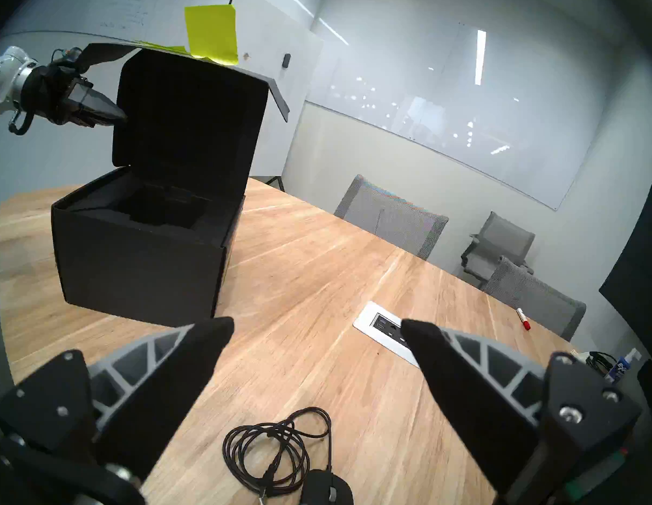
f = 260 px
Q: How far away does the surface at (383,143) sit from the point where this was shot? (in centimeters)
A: 257.6 centimeters
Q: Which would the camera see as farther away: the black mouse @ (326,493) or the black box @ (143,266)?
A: the black box
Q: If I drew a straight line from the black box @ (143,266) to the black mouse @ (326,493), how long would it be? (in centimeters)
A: 32.7 centimeters
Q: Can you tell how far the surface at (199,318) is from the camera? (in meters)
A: 0.361 meters
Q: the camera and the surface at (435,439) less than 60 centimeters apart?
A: yes
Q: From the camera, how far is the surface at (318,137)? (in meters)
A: 2.854 meters
